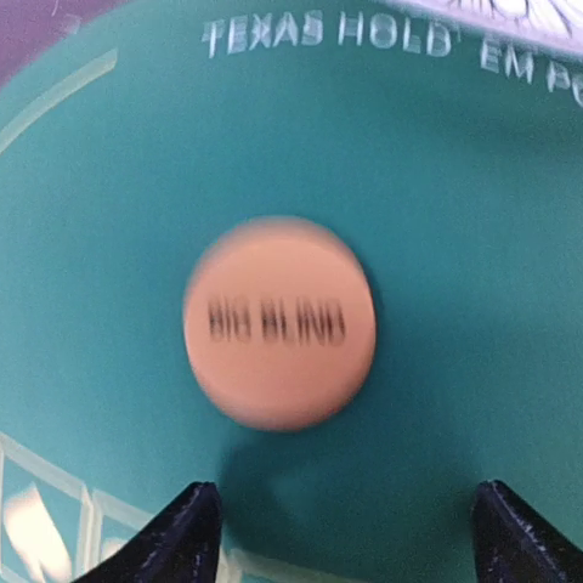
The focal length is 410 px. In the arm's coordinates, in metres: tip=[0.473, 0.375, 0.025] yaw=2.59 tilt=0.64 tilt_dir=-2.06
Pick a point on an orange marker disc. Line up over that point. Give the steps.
Orange marker disc: at (278, 312)
Spot straight below the gripper: (347, 505)
Error right in the picture ≈ -0.017 m
Error up in the picture ≈ 0.050 m
Picture right, in the arm's axes = (cos(yaw), sin(yaw)) = (cos(2.59), sin(2.59)) = (-0.852, 0.524)
Picture up, in the arm's axes = (-sin(yaw), cos(yaw)) = (-0.524, -0.852)
Move = error right · picture right + error up · picture up = -0.017 · (-0.852, 0.524) + 0.050 · (-0.524, -0.852) = (-0.012, -0.052) m
Goal = tip + move = (0.473, 0.375) + (-0.012, -0.052) = (0.461, 0.323) m
Length of the move = √((-0.012)² + (-0.052)²) = 0.053 m
Lined up before moving (within 0.02 m)? 0.053 ≥ 0.02, so no
